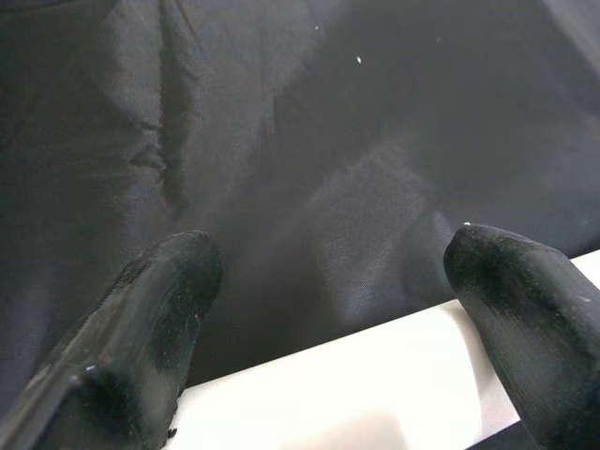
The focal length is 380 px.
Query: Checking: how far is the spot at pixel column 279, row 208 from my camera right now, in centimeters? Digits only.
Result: 13.9
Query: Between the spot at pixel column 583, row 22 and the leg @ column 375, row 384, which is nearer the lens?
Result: leg @ column 375, row 384
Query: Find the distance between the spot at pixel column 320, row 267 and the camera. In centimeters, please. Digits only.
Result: 12.9
